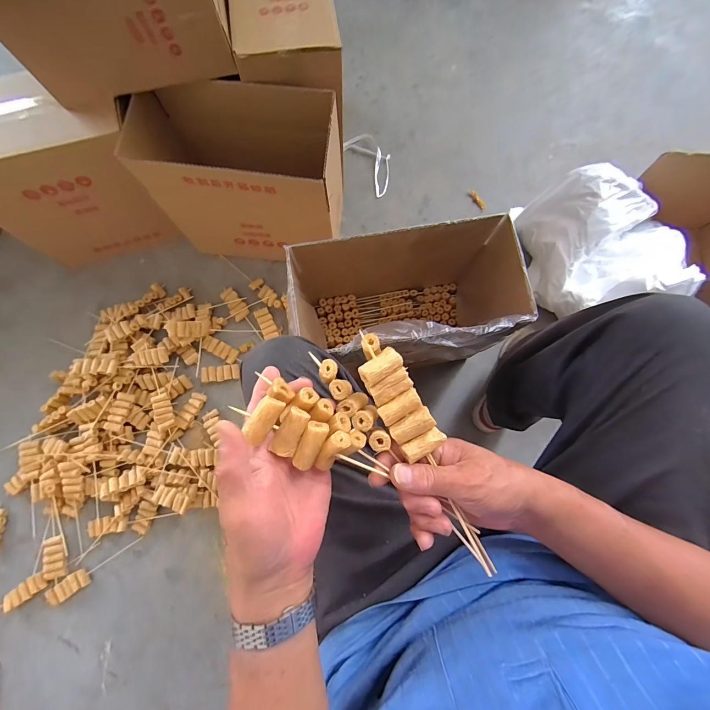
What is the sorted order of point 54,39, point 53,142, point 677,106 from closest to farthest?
point 54,39, point 53,142, point 677,106

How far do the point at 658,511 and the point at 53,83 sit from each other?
1046mm

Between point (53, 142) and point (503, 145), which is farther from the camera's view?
point (503, 145)

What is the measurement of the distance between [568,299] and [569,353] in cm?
40.3

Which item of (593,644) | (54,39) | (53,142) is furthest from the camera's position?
(53,142)

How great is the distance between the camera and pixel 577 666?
0.705ft

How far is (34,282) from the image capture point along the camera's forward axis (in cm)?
91.6

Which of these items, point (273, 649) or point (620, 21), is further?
point (620, 21)

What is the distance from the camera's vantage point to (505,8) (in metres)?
1.024

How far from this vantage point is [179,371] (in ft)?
2.681

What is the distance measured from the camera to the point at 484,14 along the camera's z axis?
3.392ft

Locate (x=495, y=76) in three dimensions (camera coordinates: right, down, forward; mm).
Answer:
(454, -896, 1064)

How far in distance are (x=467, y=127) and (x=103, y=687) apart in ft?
5.400

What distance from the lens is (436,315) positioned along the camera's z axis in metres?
0.800

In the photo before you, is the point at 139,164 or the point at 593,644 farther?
the point at 139,164

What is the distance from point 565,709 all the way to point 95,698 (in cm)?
95.4

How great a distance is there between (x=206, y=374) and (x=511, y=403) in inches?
27.75

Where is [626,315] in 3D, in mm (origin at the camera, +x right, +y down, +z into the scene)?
(297, -43, 361)

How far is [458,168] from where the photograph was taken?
0.969 m

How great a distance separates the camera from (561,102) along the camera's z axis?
0.996m

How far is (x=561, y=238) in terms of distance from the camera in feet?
2.478

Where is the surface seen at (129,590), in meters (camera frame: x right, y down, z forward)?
(-0.500, 0.522, 0.733)

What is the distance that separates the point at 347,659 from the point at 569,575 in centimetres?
23.1
